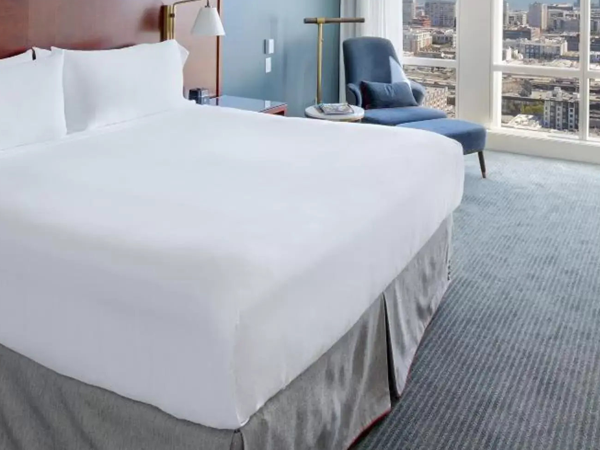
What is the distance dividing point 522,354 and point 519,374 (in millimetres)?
167

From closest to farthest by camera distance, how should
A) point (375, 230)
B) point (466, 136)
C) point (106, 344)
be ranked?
point (106, 344) < point (375, 230) < point (466, 136)

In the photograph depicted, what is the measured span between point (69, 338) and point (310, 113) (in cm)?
360

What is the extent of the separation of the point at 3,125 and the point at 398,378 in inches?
77.5

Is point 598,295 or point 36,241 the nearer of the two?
point 36,241

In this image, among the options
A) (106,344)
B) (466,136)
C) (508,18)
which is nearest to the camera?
(106,344)

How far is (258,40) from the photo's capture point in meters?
5.74

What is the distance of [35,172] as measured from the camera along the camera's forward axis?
277cm

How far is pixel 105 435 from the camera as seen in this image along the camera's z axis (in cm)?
199

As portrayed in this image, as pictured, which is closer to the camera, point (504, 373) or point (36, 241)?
point (36, 241)

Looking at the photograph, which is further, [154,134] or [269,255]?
[154,134]

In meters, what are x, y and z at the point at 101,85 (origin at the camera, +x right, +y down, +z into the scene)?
(-1.02, -0.73, 3.73)

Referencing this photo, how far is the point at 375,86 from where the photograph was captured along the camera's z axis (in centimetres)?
581

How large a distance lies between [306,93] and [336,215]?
435 cm

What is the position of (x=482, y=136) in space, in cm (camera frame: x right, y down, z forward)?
(142, -69, 543)

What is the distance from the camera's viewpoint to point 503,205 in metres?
4.94

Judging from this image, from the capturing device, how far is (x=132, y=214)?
2234 mm

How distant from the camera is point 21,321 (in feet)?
6.86

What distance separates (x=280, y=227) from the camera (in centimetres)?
215

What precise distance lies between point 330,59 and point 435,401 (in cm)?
462

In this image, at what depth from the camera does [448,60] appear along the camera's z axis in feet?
21.8

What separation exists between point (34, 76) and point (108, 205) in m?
1.34

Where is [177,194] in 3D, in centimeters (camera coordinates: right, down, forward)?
(-41, -11, 247)
